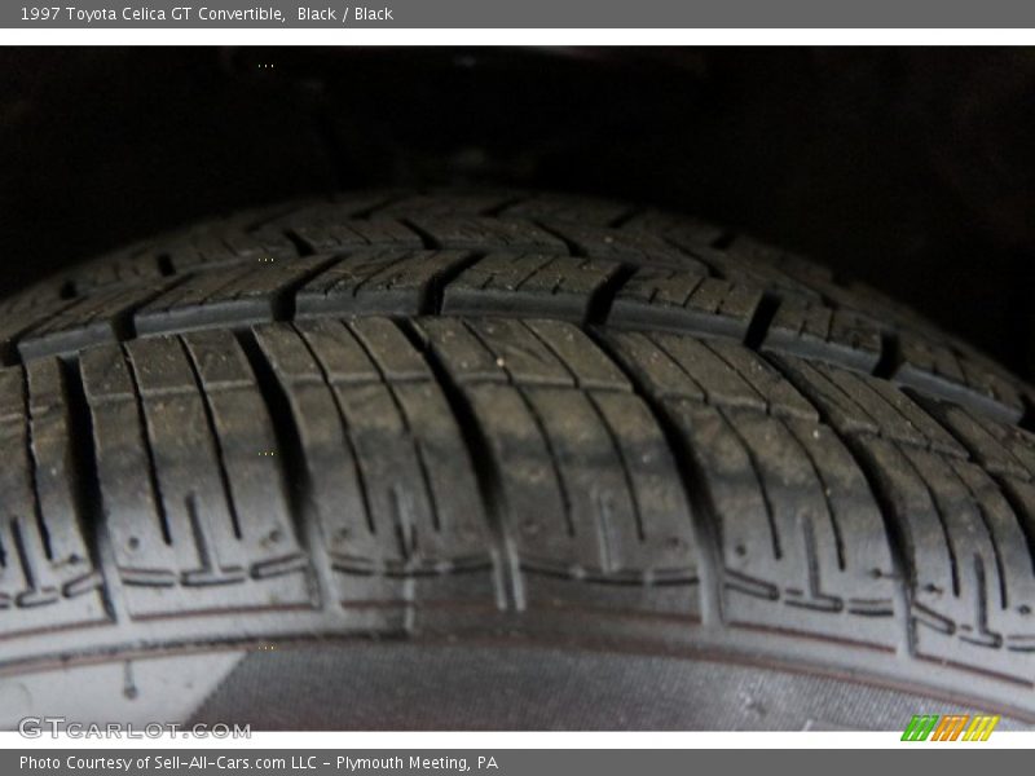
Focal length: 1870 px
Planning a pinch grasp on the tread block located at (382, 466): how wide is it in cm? Roughly 2.6cm.
